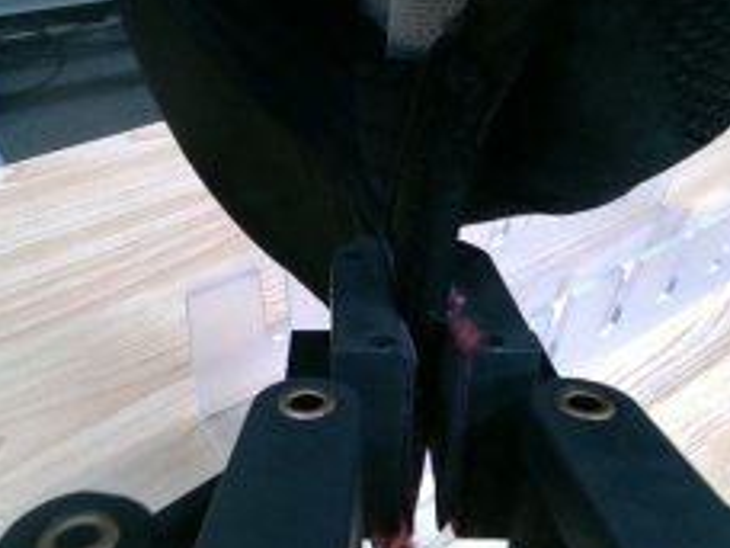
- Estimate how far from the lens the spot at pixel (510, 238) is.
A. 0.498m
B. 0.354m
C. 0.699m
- B
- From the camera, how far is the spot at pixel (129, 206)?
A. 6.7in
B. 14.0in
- B
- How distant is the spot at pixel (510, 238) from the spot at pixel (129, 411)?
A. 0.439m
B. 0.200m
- B
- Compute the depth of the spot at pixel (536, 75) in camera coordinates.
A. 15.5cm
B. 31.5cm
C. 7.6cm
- C
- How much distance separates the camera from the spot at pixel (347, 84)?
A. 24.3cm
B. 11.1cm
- B
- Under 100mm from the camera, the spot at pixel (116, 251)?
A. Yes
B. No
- B
